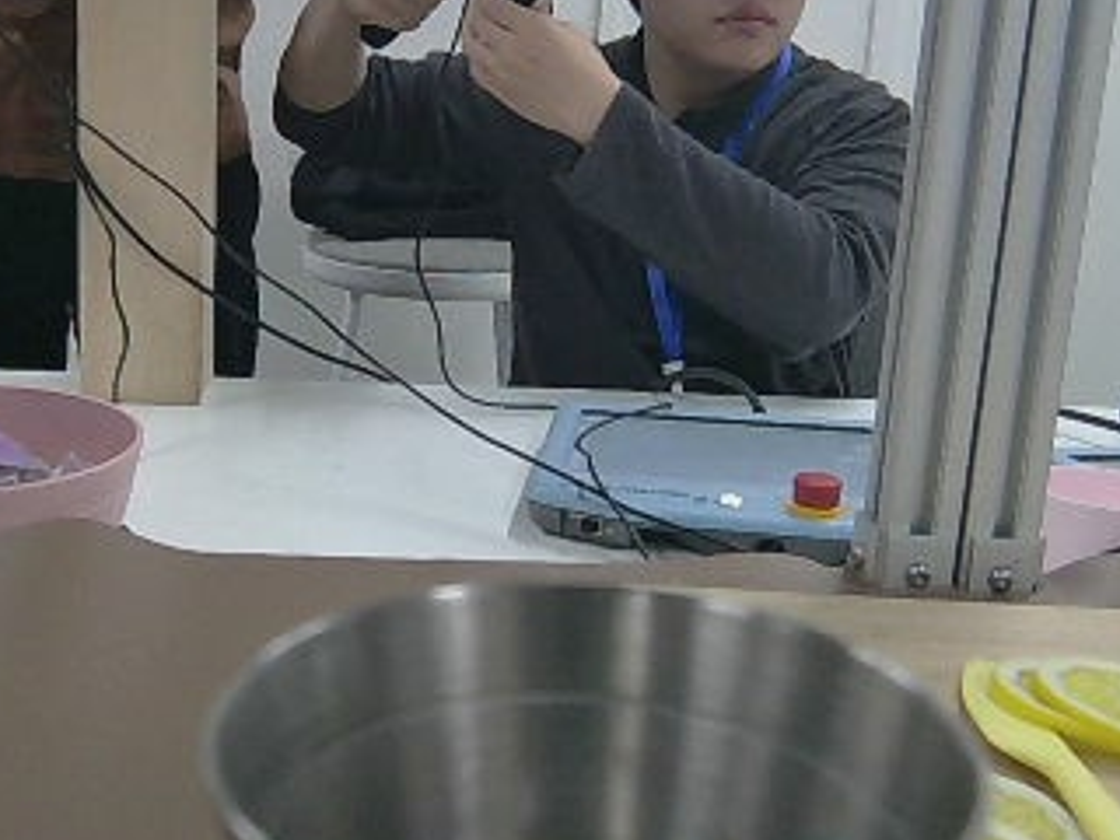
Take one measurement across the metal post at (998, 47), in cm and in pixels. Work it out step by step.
True span ≈ 6.5 cm
Edge pixels: (925, 37), (1105, 62)
Apparent span = sqrt((1105 - 925)^2 + (62 - 37)^2) = 182 px
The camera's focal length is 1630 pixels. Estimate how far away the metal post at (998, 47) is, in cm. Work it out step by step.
Distance from the camera = focal length * true span / apparent span = 1630 * 6.5 / 182 = 58.2 cm
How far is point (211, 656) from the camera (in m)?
0.56
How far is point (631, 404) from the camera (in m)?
1.30
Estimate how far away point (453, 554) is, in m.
0.96
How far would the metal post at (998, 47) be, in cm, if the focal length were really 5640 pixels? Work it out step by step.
Distance from the camera = focal length * true span / apparent span = 5640 * 6.5 / 182 = 201.4 cm
